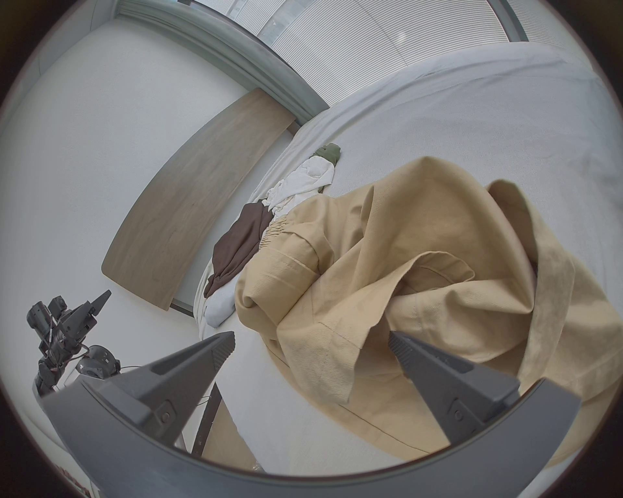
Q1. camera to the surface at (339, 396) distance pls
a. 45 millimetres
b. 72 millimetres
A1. b. 72 millimetres

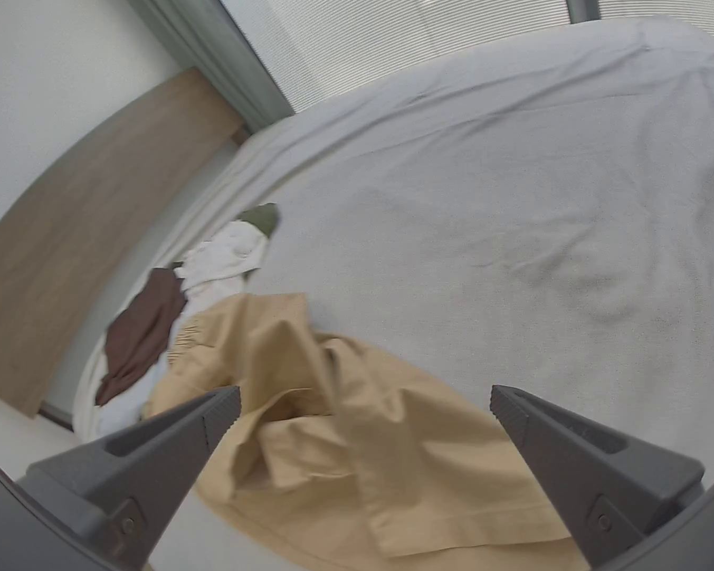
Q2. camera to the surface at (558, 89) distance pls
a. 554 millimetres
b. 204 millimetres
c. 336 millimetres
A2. c. 336 millimetres

